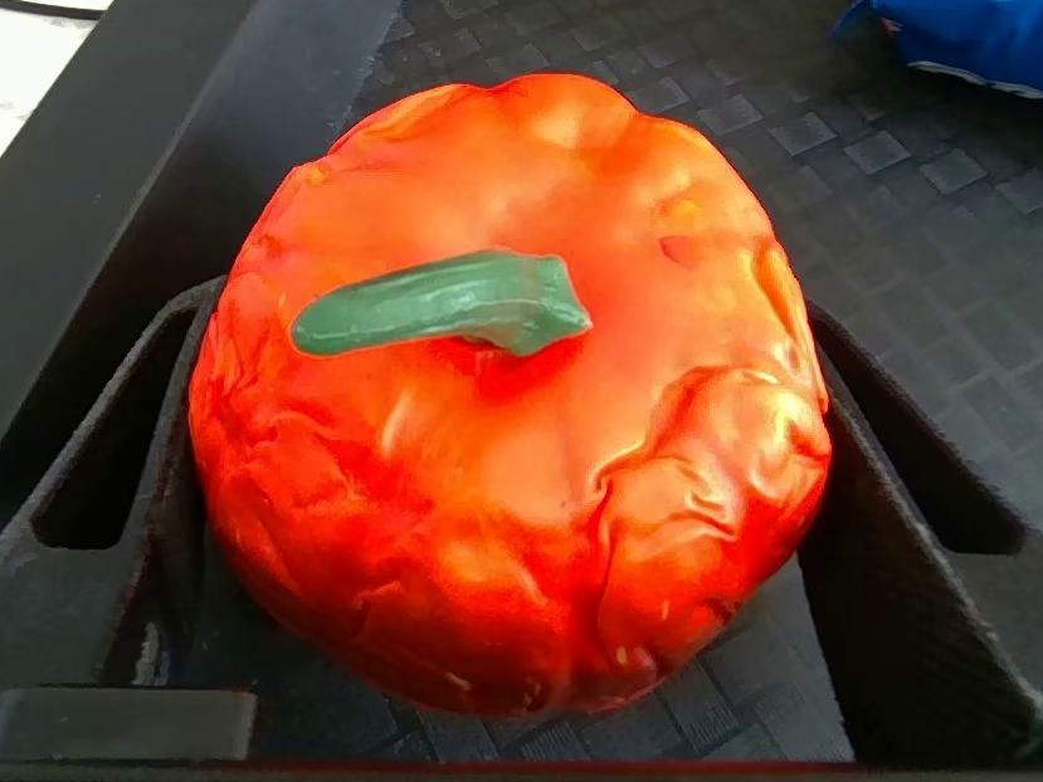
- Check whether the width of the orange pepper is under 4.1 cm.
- no
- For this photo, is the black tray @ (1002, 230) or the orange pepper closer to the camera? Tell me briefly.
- The orange pepper, I think.
